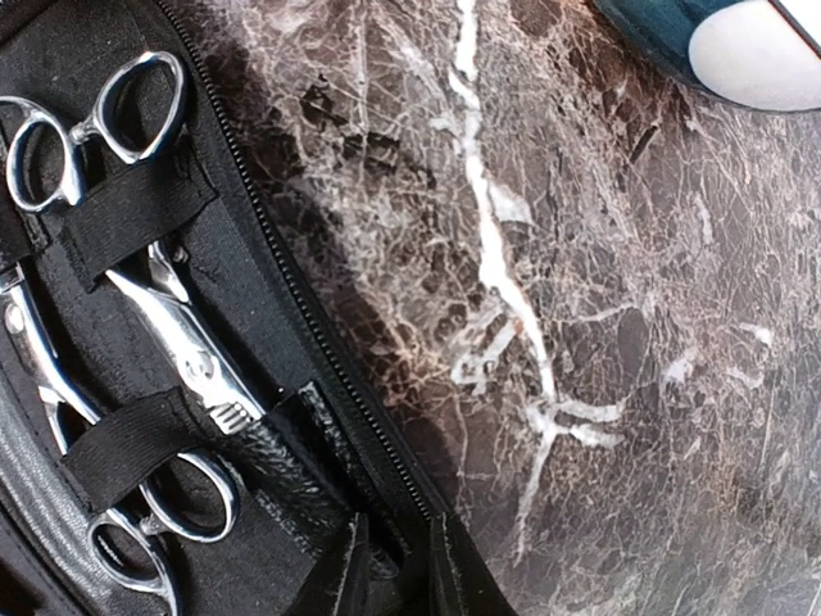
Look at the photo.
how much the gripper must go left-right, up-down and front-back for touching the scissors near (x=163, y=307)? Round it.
Left: 2 inches, up: 2 inches, forward: 1 inch.
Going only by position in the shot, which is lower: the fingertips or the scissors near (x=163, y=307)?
The fingertips are lower in the shot.
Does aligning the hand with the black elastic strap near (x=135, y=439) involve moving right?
No.
